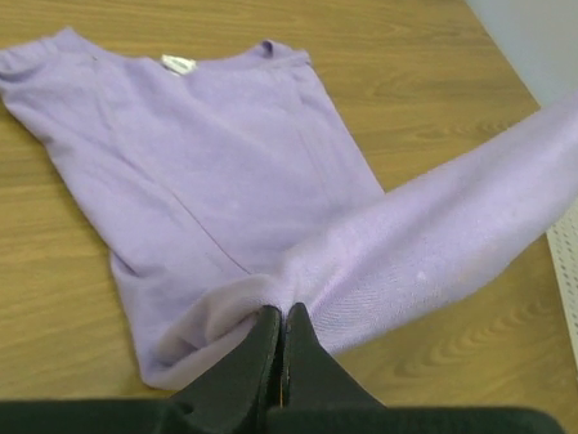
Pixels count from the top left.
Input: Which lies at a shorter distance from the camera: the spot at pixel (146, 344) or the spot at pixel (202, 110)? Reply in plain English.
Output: The spot at pixel (146, 344) is closest.
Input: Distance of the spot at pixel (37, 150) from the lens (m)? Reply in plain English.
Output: The depth is 0.342 m.
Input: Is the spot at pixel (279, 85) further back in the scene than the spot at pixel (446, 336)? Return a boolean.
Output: true
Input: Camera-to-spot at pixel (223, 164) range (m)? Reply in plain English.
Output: Close to 0.401 m.
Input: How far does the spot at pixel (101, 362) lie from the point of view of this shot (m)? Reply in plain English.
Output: Depth: 0.284 m.
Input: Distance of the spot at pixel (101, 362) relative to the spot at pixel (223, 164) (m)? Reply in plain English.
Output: About 0.179 m apart.
